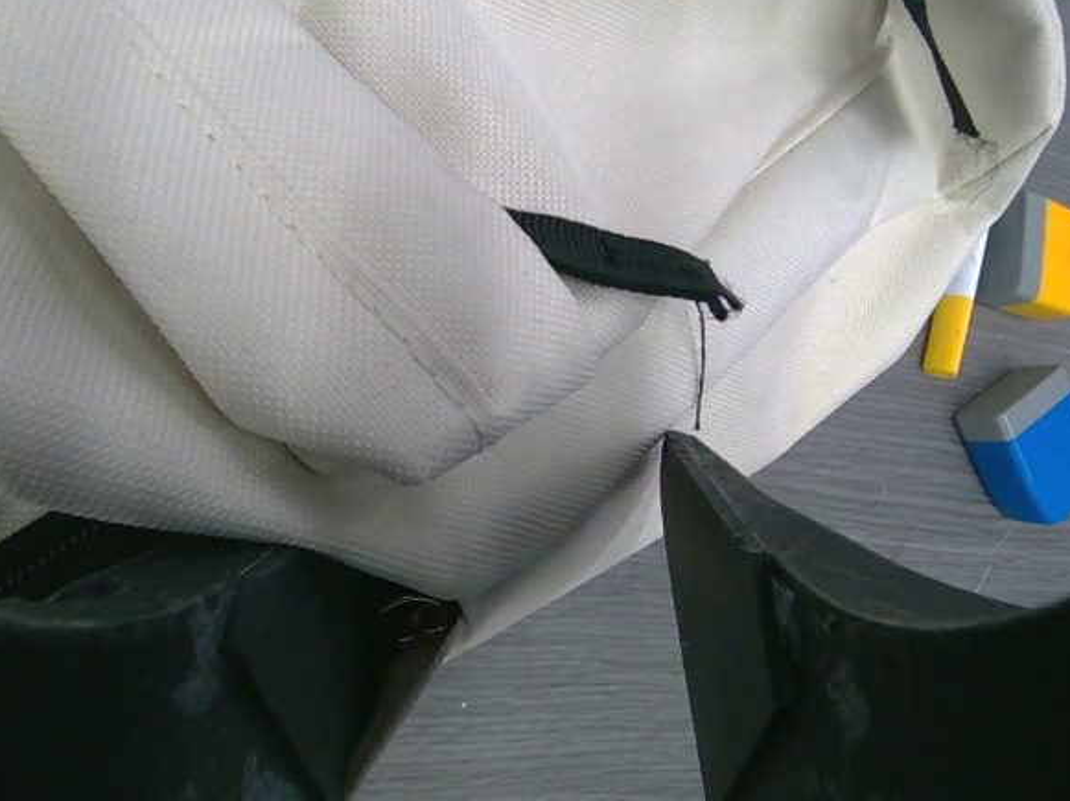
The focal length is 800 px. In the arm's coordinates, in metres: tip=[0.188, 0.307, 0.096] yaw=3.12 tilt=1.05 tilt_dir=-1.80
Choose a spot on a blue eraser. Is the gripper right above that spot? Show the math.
Blue eraser: pixel (1021, 422)
Where the gripper would land: (524, 451)
Offset right in the image ≈ 0.217 m
Offset up in the image ≈ 0.014 m
Image right, in the arm's axes = (cos(yaw), sin(yaw)) = (cos(3.12), sin(3.12)) = (-1.000, 0.022)
Image up, in the arm's axes = (-sin(yaw), cos(yaw)) = (-0.022, -1.000)
Move = offset right × image right + offset up × image up = 0.217 × (-1.000, 0.022) + 0.014 × (-0.022, -1.000) = (-0.217, -0.009) m
Goal = tip + move = (0.188, 0.307) + (-0.217, -0.009) = (-0.029, 0.298) m
Distance to move = √((-0.217)² + (-0.009)²) = 0.217 m
Lined up (within 0.02 m)? 0.217 ≥ 0.02, so no
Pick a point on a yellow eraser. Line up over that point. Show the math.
Yellow eraser: pixel (1043, 275)
Where the gripper would land: (524, 451)
Offset right in the image ≈ 0.232 m
Offset up in the image ≈ 0.070 m
Image right, in the arm's axes = (cos(yaw), sin(yaw)) = (cos(3.12), sin(3.12)) = (-1.000, 0.022)
Image up, in the arm's axes = (-sin(yaw), cos(yaw)) = (-0.022, -1.000)
Move = offset right × image right + offset up × image up = 0.232 × (-1.000, 0.022) + 0.070 × (-0.022, -1.000) = (-0.234, -0.065) m
Goal = tip + move = (0.188, 0.307) + (-0.234, -0.065) = (-0.046, 0.242) m
Distance to move = √((-0.234)² + (-0.065)²) = 0.243 m
Lined up before the move (within 0.02 m)? 0.243 ≥ 0.02, so no
